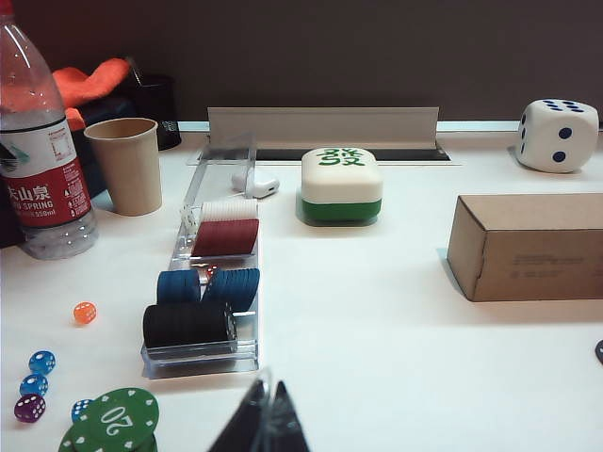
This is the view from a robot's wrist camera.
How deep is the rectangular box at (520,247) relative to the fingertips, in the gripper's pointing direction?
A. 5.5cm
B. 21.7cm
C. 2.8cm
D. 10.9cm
B
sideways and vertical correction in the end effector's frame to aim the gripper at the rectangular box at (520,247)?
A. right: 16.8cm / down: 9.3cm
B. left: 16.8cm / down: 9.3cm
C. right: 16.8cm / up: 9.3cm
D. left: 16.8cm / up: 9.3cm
A
